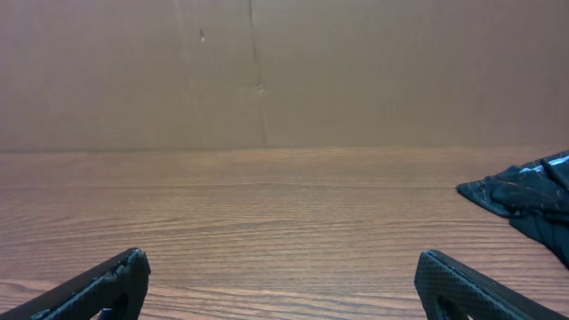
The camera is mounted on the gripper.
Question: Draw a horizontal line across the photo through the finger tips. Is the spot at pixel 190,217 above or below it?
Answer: above

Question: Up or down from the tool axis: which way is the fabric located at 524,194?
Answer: down

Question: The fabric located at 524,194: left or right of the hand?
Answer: right

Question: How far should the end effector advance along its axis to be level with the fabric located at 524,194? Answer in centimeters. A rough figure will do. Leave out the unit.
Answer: 26

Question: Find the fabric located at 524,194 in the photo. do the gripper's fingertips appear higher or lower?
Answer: lower

